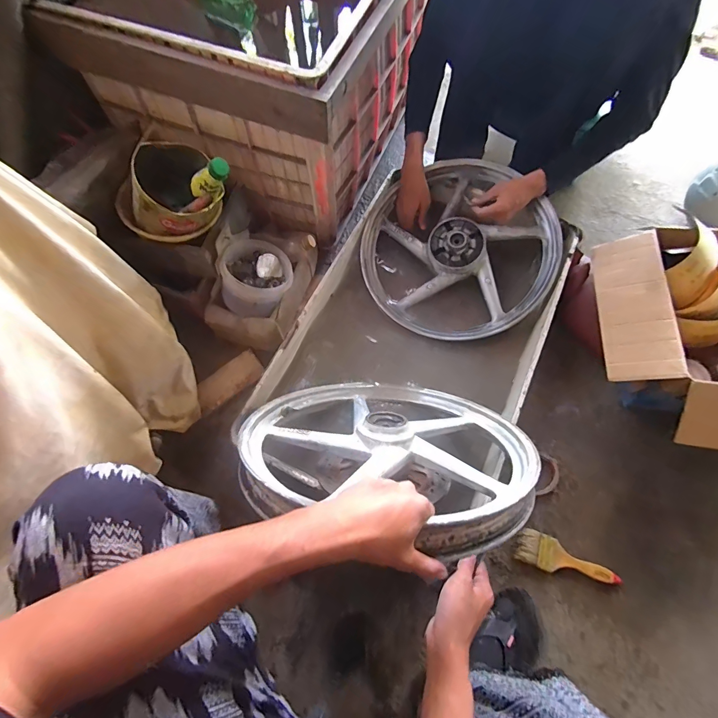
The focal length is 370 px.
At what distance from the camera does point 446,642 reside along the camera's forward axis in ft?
1.376

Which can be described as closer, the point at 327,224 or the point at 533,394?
the point at 533,394

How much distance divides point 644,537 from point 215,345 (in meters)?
0.999

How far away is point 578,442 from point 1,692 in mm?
877

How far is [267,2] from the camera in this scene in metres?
0.857

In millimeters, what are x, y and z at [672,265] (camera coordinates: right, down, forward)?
(611, -183, 725)

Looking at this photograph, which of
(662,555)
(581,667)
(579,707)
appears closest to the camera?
(579,707)

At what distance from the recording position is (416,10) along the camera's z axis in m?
0.922

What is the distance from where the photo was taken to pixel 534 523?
74.0 centimetres

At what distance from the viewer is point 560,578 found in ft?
2.260

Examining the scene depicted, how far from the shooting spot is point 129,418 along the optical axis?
63.8 centimetres

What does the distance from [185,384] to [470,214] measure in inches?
28.80

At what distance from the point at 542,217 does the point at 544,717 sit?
87.4cm

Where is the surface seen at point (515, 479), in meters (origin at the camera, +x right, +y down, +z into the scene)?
(0.211, 0.161, 0.500)

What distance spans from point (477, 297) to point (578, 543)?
21.70 inches

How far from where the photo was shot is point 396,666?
64.7 centimetres

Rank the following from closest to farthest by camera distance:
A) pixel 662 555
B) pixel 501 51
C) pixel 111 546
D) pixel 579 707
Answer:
pixel 111 546 → pixel 579 707 → pixel 662 555 → pixel 501 51

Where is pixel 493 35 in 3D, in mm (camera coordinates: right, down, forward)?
(287, -690, 795)

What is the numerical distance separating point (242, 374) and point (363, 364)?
0.933 ft

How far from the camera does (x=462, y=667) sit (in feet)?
1.316

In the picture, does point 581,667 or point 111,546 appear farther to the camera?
point 581,667

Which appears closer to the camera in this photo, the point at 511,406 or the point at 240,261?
the point at 511,406

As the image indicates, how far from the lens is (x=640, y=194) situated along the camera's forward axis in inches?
40.72
